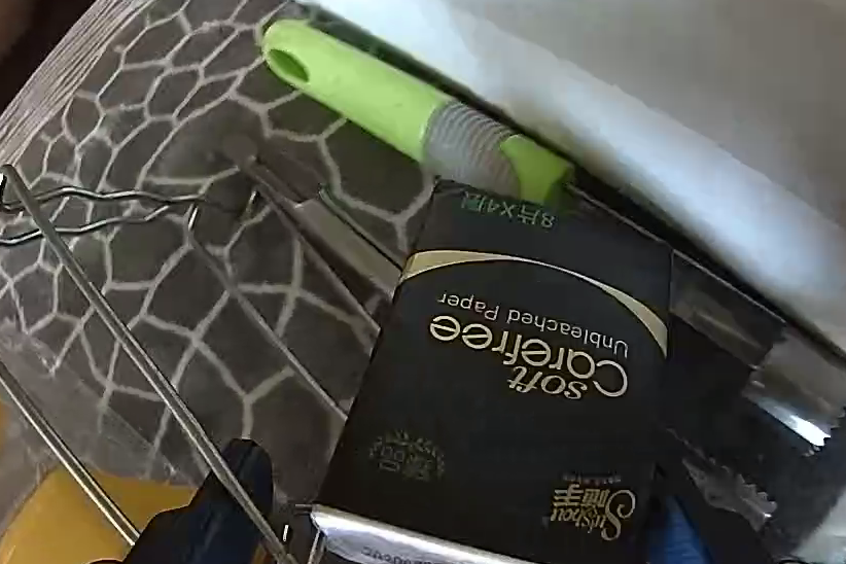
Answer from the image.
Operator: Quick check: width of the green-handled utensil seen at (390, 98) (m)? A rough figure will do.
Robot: About 0.02m.
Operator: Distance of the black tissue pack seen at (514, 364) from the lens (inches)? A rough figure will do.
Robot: The camera is 4in from the black tissue pack seen at (514, 364).
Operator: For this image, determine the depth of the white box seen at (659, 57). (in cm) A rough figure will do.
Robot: Approximately 8cm.
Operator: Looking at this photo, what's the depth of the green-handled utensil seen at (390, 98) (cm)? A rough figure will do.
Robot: Close to 16cm.
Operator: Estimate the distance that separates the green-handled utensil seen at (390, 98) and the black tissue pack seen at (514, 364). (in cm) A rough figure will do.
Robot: Roughly 9cm.
